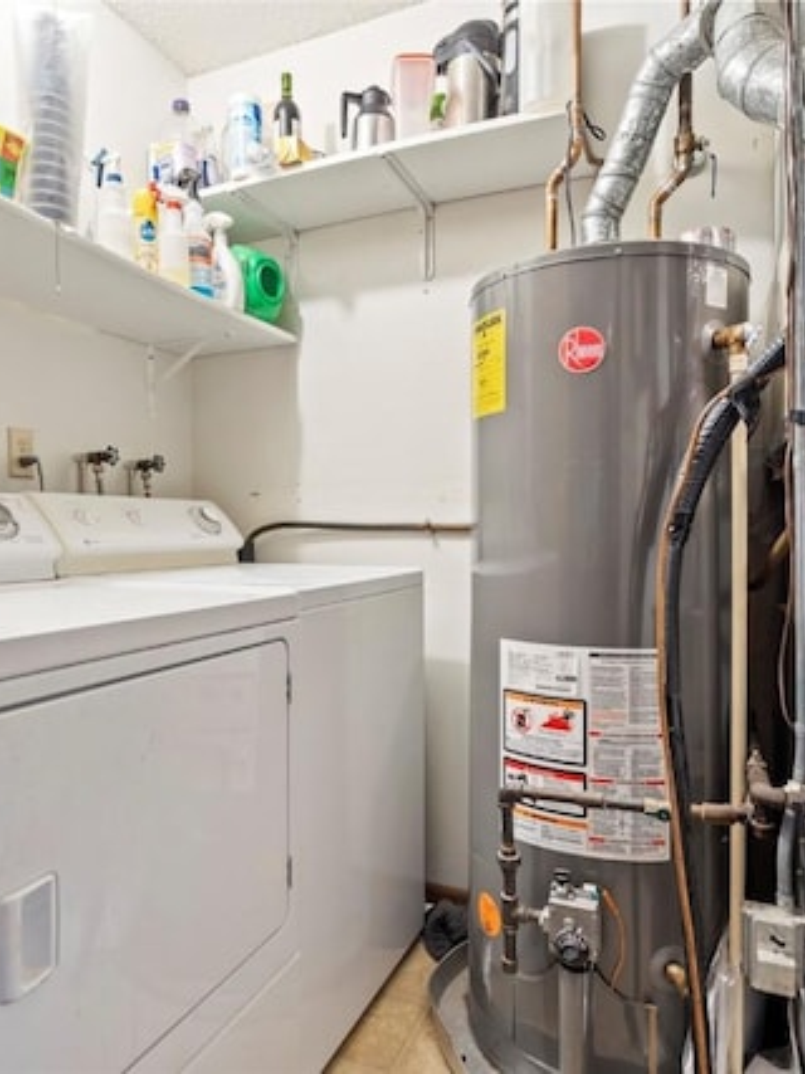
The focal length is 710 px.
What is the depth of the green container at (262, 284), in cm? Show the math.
Endpoints: (255, 247), (270, 323)
True size ≈ 24.0 cm
Size in pixels = √((270 − 255)² + (323 − 247)²) = 77 px
Depth = focal length × true size ÷ size in pixels = 710 × 24.0 ÷ 77 = 221.3 cm
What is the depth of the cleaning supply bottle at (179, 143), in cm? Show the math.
Endpoints: (177, 97), (189, 190)
True size ≈ 27.4 cm
Size in pixels = √((189 − 177)² + (190 − 97)²) = 94 px
Depth = focal length × true size ÷ size in pixels = 710 × 27.4 ÷ 94 = 207.0 cm
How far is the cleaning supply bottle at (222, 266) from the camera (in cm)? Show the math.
Endpoints: (217, 211), (233, 309)
True size ≈ 28.6 cm
Size in pixels = √((233 − 217)² + (309 − 211)²) = 99 px
Depth = focal length × true size ÷ size in pixels = 710 × 28.6 ÷ 99 = 205.1 cm
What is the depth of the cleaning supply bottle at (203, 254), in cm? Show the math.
Endpoints: (198, 201), (204, 296)
True size ≈ 25.9 cm
Size in pixels = √((204 − 198)² + (296 − 201)²) = 95 px
Depth = focal length × true size ÷ size in pixels = 710 × 25.9 ÷ 95 = 193.6 cm
